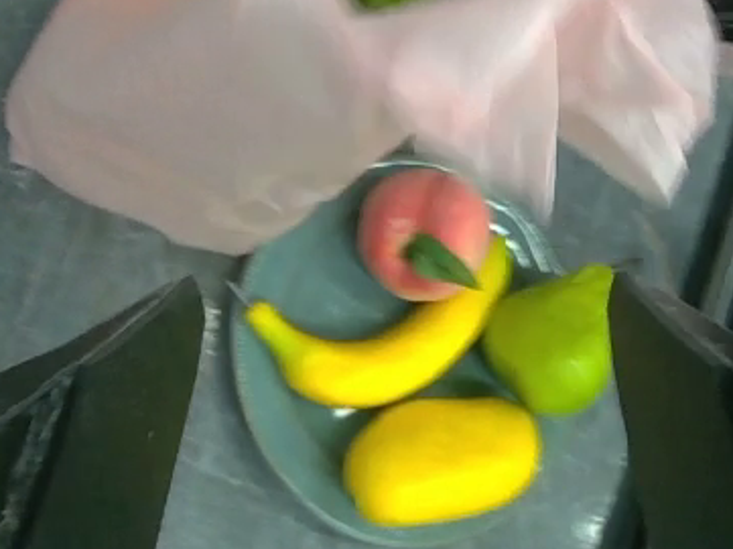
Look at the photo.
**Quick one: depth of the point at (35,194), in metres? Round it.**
Roughly 0.41 m

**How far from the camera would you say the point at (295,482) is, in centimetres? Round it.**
Roughly 42 cm

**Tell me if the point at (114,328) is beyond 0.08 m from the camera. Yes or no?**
Yes

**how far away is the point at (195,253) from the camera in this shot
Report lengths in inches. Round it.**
Roughly 17 in

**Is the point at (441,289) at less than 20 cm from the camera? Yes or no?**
No

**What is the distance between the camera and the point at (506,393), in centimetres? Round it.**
Roughly 48 cm

